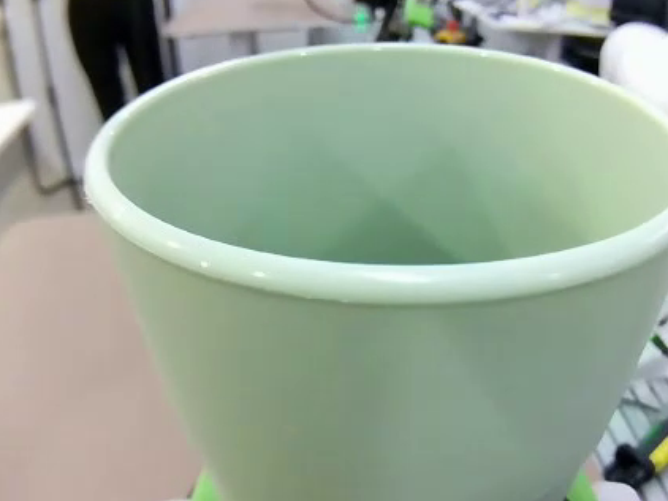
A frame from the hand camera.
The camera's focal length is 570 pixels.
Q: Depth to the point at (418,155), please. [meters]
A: Estimated at 0.117 meters.
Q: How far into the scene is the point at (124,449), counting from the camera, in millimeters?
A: The depth is 420 millimeters.
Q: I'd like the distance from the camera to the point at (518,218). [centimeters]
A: That's 11.1 centimeters.
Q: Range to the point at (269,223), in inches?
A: That's 4.5 inches.
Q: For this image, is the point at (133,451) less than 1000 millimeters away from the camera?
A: yes
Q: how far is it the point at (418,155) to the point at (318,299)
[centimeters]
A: That's roughly 7.4 centimeters.
